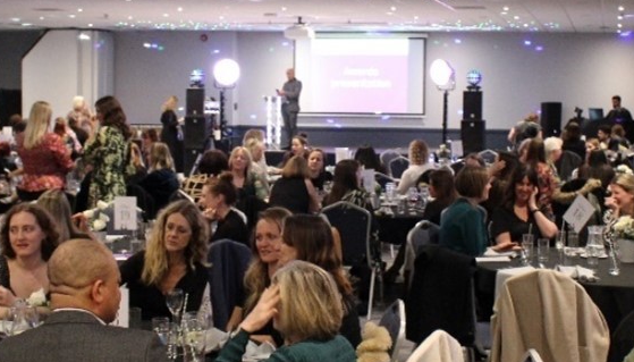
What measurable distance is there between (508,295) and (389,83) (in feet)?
84.9

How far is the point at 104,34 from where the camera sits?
32.2 meters

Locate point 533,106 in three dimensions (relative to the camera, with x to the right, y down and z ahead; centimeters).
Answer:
(524, -181, 3108)

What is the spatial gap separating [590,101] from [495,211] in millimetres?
23147

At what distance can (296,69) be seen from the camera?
104 feet

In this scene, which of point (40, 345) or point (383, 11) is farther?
point (383, 11)

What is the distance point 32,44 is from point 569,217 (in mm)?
26655

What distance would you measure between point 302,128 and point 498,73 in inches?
195

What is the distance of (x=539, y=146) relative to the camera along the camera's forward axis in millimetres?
10156

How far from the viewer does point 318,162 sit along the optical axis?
1181 cm

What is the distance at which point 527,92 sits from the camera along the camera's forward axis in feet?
102

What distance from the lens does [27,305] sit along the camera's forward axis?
4.99 meters

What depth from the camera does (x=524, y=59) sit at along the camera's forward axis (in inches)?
1222

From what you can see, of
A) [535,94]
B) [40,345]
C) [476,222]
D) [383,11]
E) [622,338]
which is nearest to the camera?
[40,345]

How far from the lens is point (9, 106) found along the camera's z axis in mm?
31970

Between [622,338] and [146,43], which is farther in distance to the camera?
[146,43]

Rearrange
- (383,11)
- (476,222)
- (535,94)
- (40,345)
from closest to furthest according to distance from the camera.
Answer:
(40,345) < (476,222) < (383,11) < (535,94)

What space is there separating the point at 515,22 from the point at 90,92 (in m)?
11.2

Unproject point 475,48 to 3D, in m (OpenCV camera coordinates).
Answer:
(3.87, -3.23, 31.33)

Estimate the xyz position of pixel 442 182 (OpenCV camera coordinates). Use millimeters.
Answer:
(877, 8, 8940)

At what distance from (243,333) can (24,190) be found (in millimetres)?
6314

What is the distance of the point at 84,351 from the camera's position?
344 cm

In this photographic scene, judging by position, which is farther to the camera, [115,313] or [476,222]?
[476,222]
